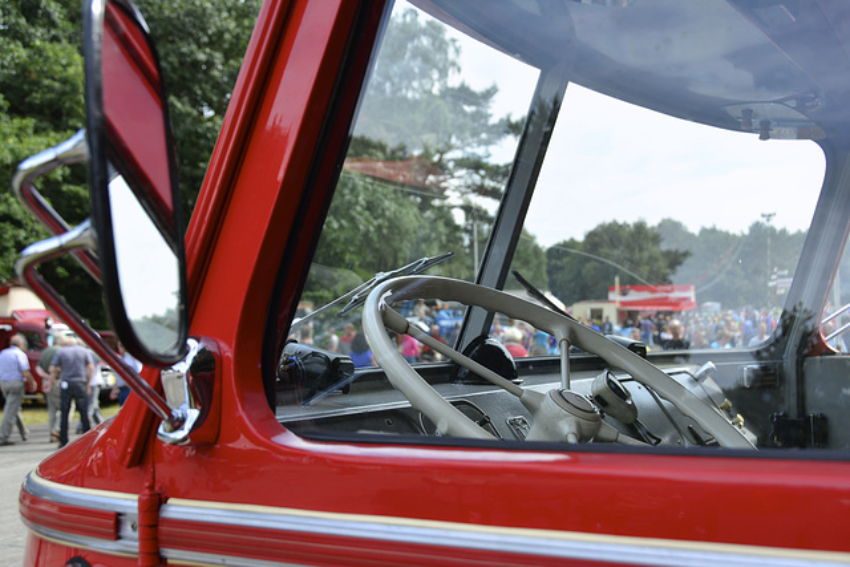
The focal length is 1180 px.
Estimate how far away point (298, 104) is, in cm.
115.7
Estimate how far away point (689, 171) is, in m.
1.415
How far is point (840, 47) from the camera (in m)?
1.166
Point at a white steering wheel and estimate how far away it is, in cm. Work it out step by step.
Position in the image: (543, 406)
Edges: (363, 319), (751, 444)
Apparent size = √((751 - 363)² + (444 - 319)²) = 408 px
True size ≈ 45.3 cm
Depth = focal length · true size / apparent size = 1180 · 45.3 / 408 = 131.0 cm
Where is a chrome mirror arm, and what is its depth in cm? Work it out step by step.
Position in the image: (76, 320)
Edges: (36, 243), (171, 426)
Apparent size = √((171 - 36)² + (426 - 243)²) = 227 px
True size ≈ 19.7 cm
Depth = focal length · true size / apparent size = 1180 · 19.7 / 227 = 102.4 cm
